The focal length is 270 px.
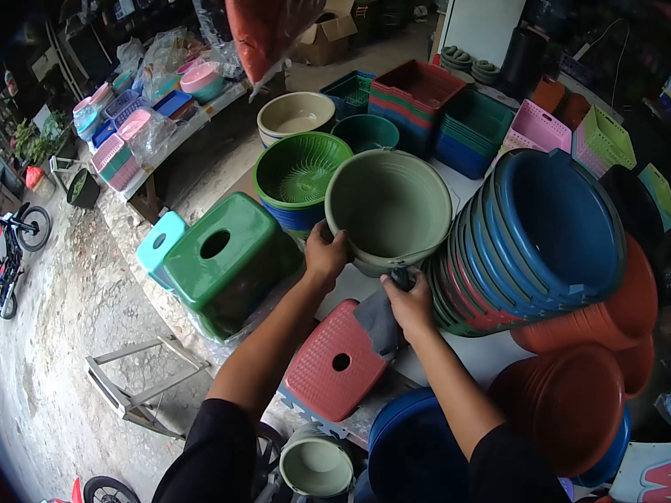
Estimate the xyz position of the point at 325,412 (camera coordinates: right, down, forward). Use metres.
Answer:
(-0.032, 0.347, 0.522)

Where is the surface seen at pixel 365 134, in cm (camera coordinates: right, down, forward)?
(11.5, -49.8, 107.8)

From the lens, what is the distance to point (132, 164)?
52.27 inches

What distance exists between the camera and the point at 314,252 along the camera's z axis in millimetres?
453

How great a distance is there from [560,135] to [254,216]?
129.6 cm

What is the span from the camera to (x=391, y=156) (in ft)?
1.789

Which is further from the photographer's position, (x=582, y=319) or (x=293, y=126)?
(x=293, y=126)

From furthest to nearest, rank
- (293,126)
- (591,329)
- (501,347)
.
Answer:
(293,126)
(501,347)
(591,329)

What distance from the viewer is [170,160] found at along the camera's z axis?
179.0 centimetres

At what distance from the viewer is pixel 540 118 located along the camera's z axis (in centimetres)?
86.0

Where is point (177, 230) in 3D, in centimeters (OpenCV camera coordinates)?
(-56.7, -7.7, 85.3)

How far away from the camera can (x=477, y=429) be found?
0.899 ft

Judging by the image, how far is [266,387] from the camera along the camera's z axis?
0.320 meters

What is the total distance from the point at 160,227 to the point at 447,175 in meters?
1.245

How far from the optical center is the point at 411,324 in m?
0.381

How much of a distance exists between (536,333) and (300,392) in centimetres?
64.2

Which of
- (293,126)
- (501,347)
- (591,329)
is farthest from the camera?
(293,126)

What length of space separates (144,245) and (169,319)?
0.769 metres

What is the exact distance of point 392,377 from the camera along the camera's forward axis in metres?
0.806

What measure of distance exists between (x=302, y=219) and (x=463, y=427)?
692 mm

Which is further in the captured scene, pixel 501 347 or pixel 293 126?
pixel 293 126

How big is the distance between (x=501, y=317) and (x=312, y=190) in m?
0.703
